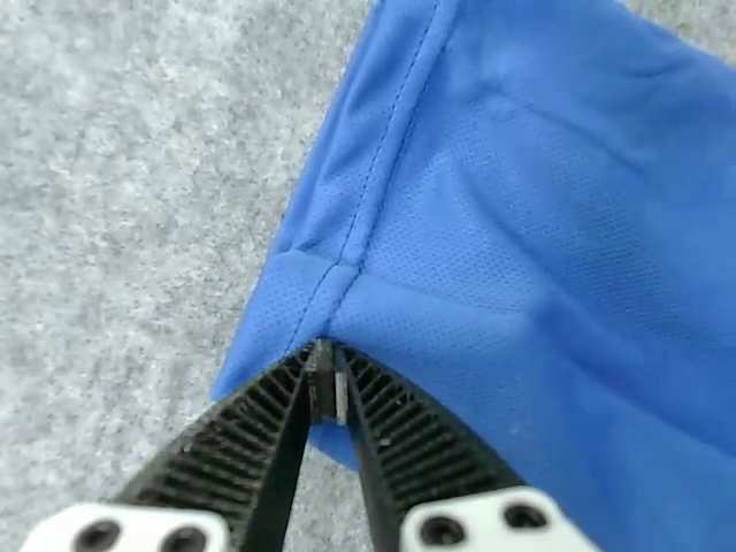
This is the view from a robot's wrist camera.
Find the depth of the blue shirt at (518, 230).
0.134 meters
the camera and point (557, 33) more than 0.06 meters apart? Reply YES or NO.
YES
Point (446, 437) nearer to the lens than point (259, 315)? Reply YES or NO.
YES
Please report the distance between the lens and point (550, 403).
0.133 meters
